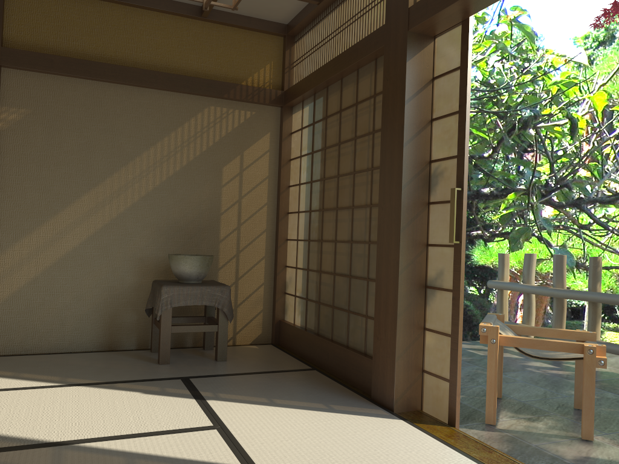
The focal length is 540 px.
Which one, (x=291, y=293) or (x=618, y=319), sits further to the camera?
(x=618, y=319)

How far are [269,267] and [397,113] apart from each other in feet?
7.51

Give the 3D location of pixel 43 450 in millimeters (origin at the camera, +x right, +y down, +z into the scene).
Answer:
(-1170, 962, 2361)

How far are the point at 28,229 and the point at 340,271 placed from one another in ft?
8.14

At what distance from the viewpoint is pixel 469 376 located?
448 cm

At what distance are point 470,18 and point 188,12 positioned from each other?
8.85 feet

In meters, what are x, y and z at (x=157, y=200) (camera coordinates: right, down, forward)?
(-1.31, -0.27, 4.63)

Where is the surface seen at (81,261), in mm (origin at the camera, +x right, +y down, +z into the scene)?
(-1862, 240, 4385)

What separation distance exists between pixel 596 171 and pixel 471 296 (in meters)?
2.69

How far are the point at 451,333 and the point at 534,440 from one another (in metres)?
0.79

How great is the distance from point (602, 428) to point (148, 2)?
4621 millimetres

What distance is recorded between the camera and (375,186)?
3.59m

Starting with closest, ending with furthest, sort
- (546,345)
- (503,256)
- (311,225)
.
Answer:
1. (546,345)
2. (311,225)
3. (503,256)

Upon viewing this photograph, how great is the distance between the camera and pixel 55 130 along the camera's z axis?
4304 millimetres

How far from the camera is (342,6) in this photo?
416cm

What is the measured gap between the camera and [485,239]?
880 centimetres

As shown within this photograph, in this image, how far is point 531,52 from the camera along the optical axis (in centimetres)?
854

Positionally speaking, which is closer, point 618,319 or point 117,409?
point 117,409

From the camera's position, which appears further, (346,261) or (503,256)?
(503,256)

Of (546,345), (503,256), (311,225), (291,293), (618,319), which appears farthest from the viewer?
(618,319)

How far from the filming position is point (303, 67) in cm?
483

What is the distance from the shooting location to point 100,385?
3.39 metres

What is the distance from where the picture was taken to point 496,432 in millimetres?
3138
